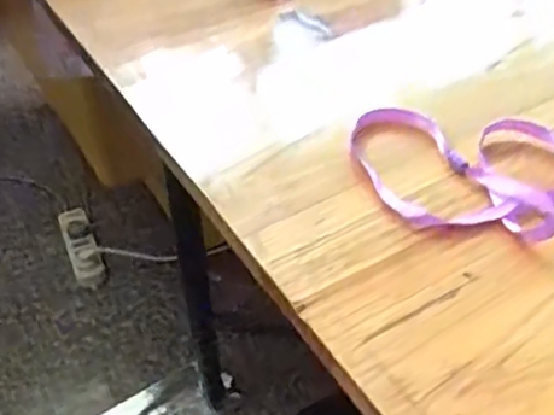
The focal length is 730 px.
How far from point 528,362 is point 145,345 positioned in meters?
0.989

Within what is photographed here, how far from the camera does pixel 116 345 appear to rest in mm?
1270

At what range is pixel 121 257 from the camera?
4.567 ft

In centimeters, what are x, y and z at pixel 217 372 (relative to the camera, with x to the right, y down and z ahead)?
(-9.9, 27.6, 121.9)

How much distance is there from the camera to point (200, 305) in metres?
1.310

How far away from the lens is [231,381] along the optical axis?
1.211m

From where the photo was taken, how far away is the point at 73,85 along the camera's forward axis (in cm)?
94.3

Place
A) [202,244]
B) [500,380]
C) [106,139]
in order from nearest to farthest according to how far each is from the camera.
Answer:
[500,380] < [106,139] < [202,244]

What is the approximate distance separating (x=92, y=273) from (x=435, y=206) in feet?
3.449

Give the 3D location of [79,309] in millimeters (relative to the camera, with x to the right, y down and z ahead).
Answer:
(-357, 184, 1316)

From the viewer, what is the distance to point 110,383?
1.219 m

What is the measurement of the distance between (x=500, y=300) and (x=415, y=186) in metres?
0.097

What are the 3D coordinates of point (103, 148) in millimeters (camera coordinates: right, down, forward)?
(-260, -87, 1090)

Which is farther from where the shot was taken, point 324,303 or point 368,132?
point 368,132

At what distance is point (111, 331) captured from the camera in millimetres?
1289

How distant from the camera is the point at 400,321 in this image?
1.218 ft

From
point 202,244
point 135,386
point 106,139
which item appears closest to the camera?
point 106,139

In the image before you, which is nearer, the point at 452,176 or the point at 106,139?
the point at 452,176

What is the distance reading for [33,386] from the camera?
123.2 cm

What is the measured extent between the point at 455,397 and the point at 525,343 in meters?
0.049

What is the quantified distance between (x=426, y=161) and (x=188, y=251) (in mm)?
971

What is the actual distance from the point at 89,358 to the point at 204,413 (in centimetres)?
23.0

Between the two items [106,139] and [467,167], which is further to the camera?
[106,139]
